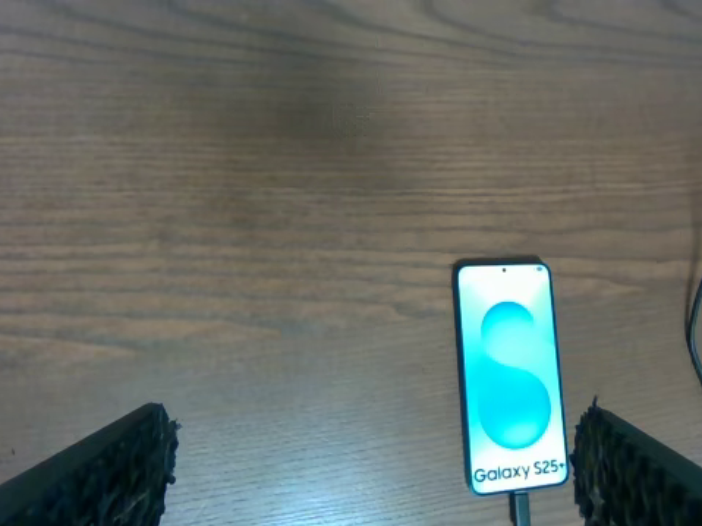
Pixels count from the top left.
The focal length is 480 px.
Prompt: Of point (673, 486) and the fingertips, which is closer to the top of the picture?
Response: The fingertips.

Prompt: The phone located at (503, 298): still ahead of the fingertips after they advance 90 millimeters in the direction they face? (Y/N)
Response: Y.

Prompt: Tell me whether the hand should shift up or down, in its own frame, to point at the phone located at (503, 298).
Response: Down.

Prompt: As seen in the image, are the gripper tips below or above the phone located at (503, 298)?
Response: Below.

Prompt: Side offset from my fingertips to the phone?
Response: Right: 89 millimeters.

